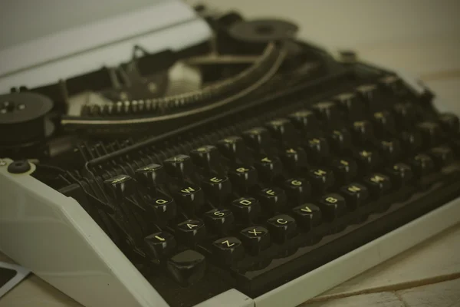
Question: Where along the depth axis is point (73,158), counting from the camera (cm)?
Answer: Estimated at 46.2 cm.

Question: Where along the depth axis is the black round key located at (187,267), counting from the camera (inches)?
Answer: 16.1 in from the camera.

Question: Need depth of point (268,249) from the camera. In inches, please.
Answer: Close to 17.4 in.

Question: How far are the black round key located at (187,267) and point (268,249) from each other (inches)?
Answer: Around 2.0 in, point to point.

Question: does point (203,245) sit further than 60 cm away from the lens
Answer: Nope

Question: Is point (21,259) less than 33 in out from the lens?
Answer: Yep

